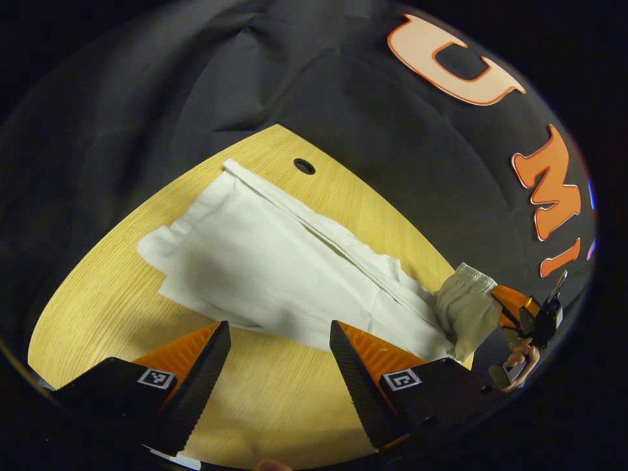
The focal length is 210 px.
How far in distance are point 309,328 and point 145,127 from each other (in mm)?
559

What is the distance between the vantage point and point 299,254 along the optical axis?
292mm

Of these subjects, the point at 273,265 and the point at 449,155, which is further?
the point at 449,155

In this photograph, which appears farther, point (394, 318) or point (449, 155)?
point (449, 155)

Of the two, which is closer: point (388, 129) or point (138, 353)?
point (138, 353)

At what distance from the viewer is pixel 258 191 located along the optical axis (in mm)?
315

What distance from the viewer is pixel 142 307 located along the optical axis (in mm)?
143

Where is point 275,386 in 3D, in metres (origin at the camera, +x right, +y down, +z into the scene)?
(-0.035, 0.194, 0.176)

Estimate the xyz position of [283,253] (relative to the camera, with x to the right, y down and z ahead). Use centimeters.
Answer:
(-4.1, 2.8, 27.8)

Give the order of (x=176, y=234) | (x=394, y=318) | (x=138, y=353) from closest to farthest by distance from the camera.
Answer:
1. (x=138, y=353)
2. (x=176, y=234)
3. (x=394, y=318)

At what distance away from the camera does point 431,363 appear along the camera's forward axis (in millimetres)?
71

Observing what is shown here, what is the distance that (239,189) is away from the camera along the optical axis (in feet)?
0.979

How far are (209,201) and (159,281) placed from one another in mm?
143

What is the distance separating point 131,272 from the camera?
15.3 centimetres

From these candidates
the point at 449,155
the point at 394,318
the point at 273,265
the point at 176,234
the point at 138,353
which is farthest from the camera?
the point at 449,155

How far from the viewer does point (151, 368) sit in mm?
53

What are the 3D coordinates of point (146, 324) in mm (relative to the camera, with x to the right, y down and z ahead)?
(-158, 100, 137)

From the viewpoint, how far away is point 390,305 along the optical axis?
1.163ft

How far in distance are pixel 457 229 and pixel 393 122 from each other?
43.0 centimetres

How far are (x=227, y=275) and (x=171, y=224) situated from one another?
0.102 m

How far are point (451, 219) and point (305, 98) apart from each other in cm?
58.8

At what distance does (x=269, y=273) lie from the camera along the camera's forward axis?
0.819 ft

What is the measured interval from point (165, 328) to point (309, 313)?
17.4 centimetres
